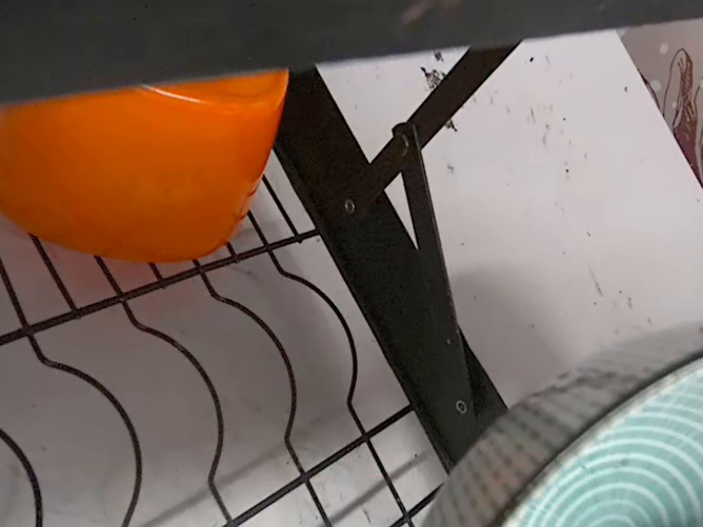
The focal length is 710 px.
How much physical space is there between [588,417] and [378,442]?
0.745 ft

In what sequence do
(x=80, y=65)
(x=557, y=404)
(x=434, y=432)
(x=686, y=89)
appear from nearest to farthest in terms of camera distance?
1. (x=80, y=65)
2. (x=557, y=404)
3. (x=434, y=432)
4. (x=686, y=89)

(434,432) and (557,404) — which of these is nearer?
(557,404)

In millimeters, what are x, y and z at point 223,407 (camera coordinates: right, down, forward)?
(-49, 53, 274)

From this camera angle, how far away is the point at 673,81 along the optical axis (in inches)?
28.35

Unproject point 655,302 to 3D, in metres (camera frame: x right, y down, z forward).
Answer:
(0.226, 0.028, 0.513)

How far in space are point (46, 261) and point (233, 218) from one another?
7.0 cm

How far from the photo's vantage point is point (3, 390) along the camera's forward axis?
0.233 m

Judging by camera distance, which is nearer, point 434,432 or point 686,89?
point 434,432

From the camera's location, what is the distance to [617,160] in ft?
1.881

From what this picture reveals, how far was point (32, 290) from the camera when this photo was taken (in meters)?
0.255

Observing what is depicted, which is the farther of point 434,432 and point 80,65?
point 434,432

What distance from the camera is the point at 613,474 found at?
0.127 metres

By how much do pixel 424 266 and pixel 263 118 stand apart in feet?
0.282

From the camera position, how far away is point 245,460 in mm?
268

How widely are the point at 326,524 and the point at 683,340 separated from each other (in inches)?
8.03

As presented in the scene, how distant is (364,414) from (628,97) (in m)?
0.454

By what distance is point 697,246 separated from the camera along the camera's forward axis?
58.3cm

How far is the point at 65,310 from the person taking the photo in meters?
0.258

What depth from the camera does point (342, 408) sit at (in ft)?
0.997

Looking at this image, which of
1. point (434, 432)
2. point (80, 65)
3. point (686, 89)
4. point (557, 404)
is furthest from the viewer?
point (686, 89)

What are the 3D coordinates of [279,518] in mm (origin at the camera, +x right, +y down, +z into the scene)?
(-27, 90, 265)
